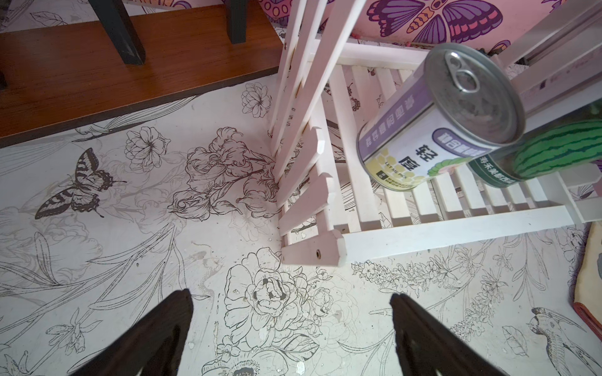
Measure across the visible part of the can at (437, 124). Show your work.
Actual size ≈ 6.6 cm
Edge pixels: (414, 72), (456, 166)
Size in the image = √((456 − 414)² + (166 − 72)²) = 103 px
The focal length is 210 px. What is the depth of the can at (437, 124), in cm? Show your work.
Depth = focal length × actual size ÷ size in the image = 210 × 6.6 ÷ 103 = 13.5 cm
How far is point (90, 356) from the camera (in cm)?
21.5
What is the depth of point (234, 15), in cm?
31.4
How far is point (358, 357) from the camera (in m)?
0.27
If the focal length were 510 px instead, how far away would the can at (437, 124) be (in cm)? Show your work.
Depth = focal length × actual size ÷ size in the image = 510 × 6.6 ÷ 103 = 32.7 cm
